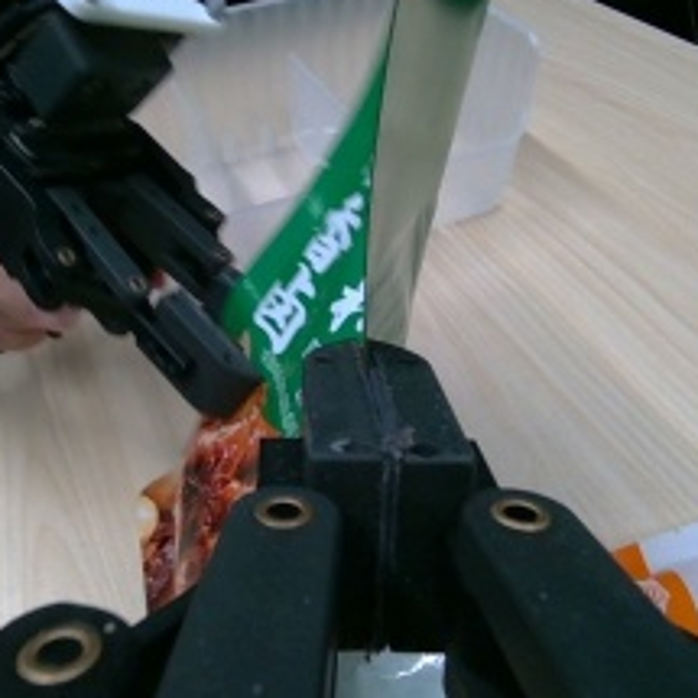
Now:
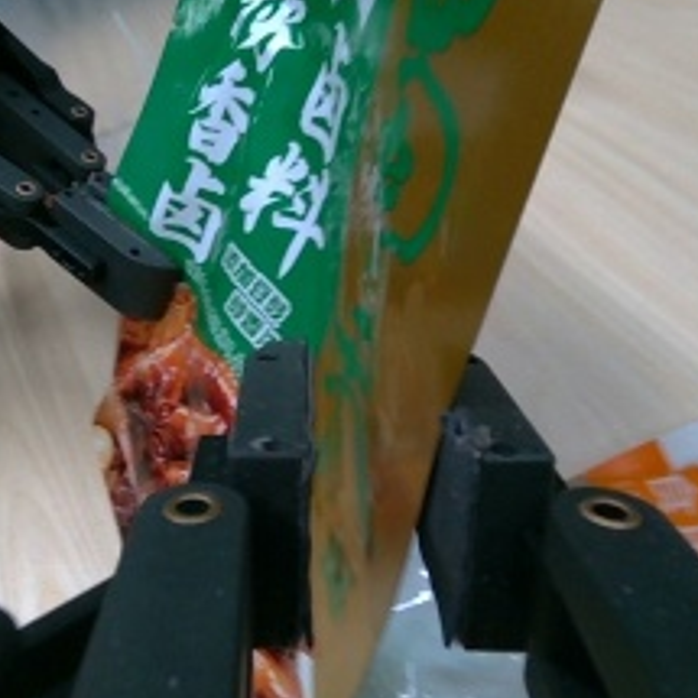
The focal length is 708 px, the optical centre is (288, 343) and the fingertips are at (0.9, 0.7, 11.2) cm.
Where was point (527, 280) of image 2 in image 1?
[529, 377]
